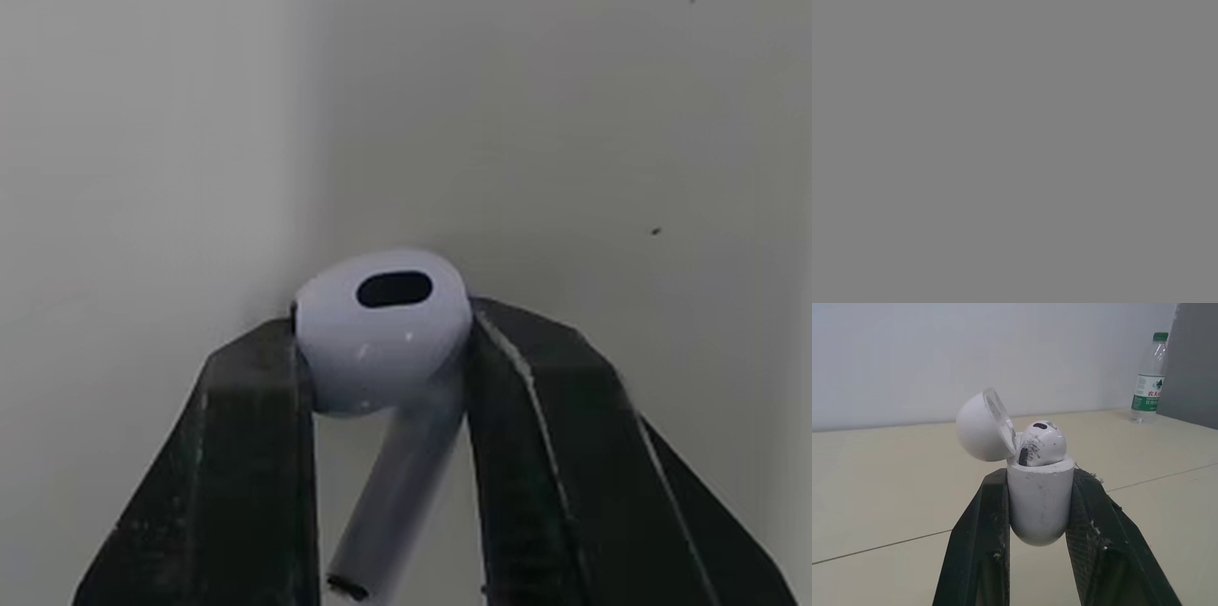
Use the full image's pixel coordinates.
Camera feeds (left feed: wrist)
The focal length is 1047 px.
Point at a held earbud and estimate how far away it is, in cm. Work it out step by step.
Pixel: (381, 335)
Edge pixels: (374, 254), (412, 547)
Size in the image = sqrt((412 - 374)**2 + (547 - 254)**2) = 295 px
Actual size ~ 2.8 cm
Distance = focal length * actual size / size in the image = 1047 * 2.8 / 295 = 9.9 cm
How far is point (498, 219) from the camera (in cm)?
10.5
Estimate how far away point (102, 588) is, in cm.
6.6
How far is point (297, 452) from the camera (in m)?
0.072
